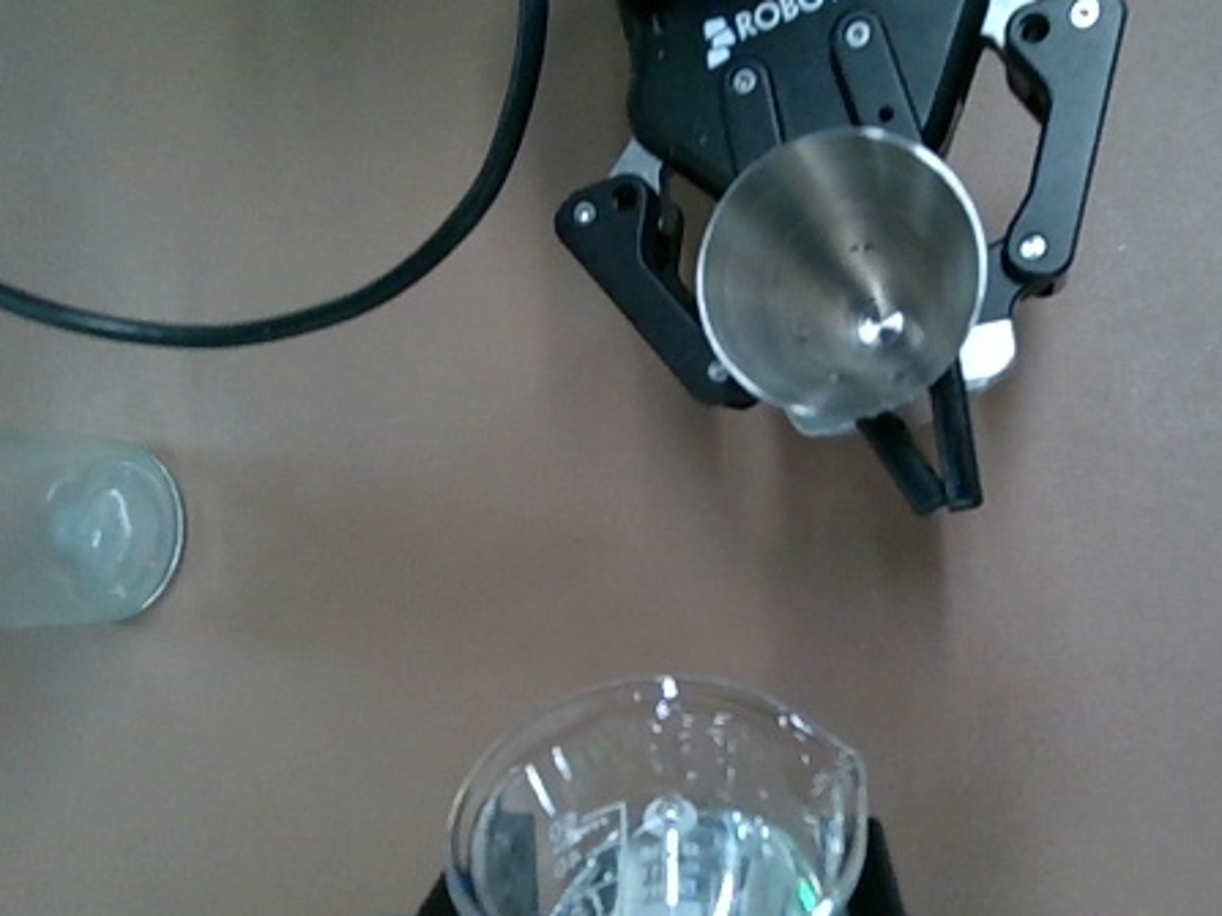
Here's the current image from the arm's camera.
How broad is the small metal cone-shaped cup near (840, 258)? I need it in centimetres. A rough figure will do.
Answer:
roughly 5 cm
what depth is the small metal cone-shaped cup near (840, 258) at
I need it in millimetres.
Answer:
About 189 mm.
